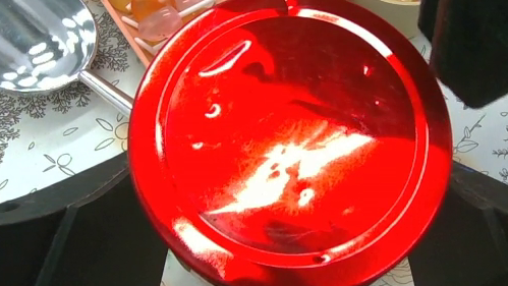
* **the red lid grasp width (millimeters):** 64
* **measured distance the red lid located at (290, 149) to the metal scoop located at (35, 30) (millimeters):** 184
